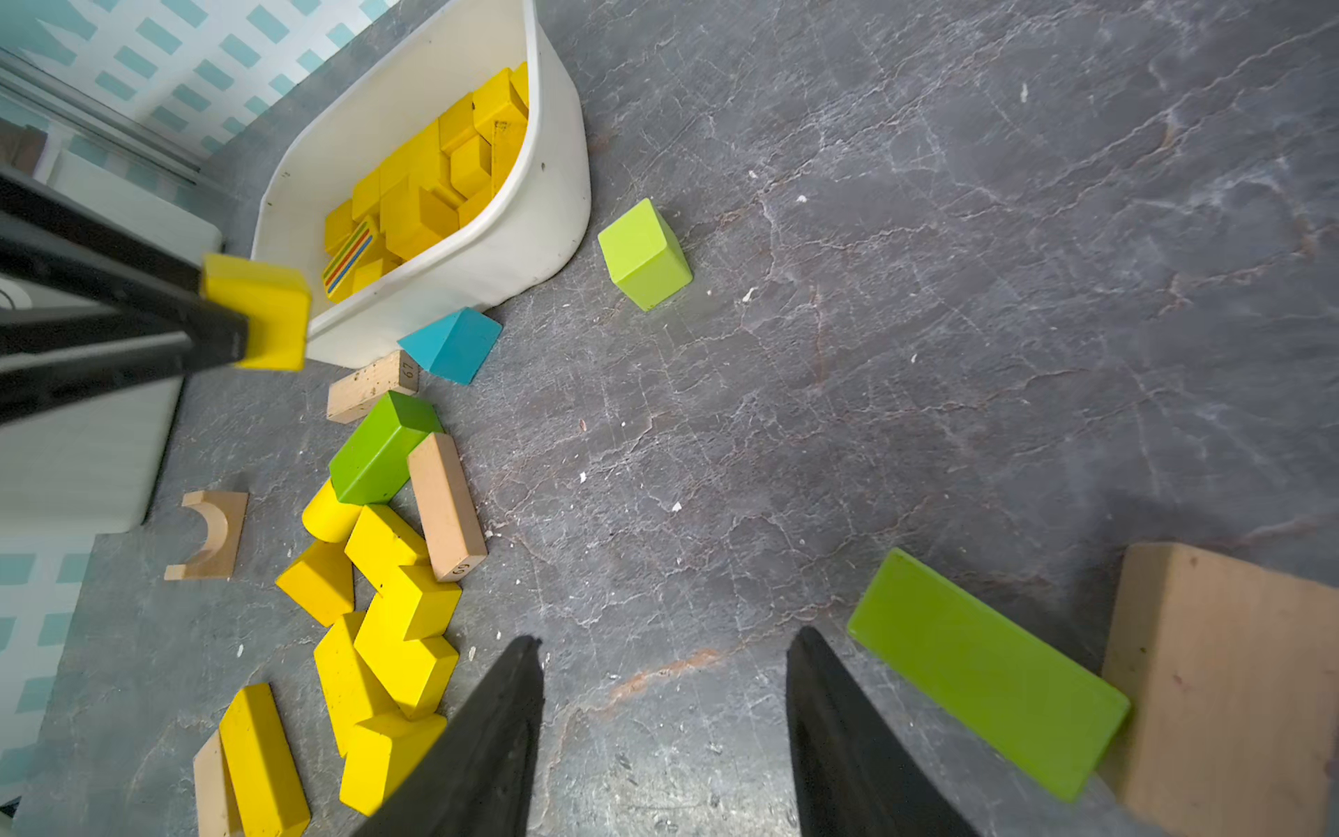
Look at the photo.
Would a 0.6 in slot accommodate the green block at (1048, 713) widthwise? No
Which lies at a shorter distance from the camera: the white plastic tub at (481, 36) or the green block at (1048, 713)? The green block
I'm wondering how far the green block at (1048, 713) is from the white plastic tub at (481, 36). 0.396 m
